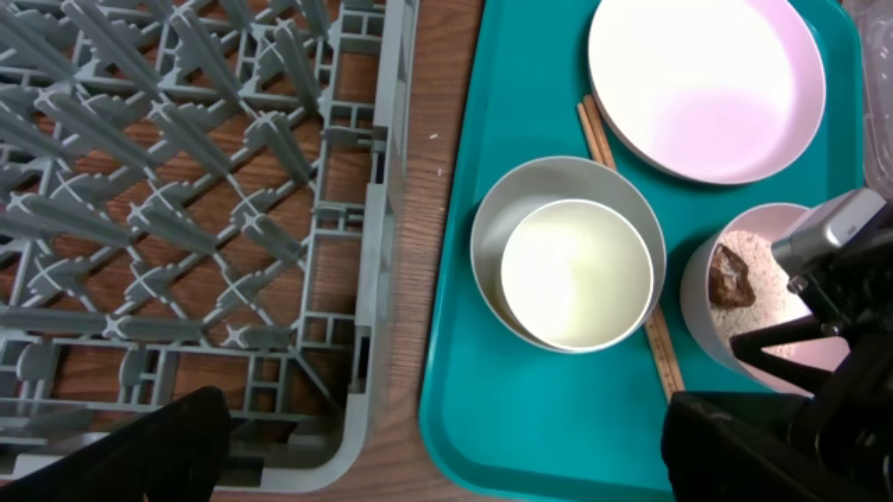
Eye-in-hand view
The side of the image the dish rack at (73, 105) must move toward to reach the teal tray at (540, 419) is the right.
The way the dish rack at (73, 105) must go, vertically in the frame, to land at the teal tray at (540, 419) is down.
